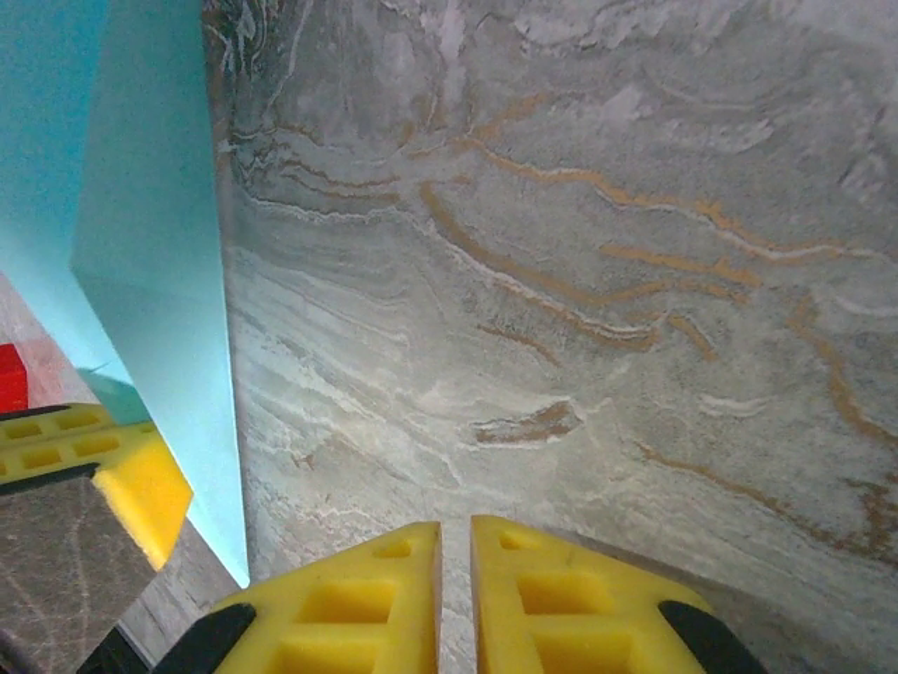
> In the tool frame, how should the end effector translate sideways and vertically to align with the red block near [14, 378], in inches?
Left: 12.5 inches, down: 4.9 inches.
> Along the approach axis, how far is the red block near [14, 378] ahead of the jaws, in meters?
About 0.277 meters.
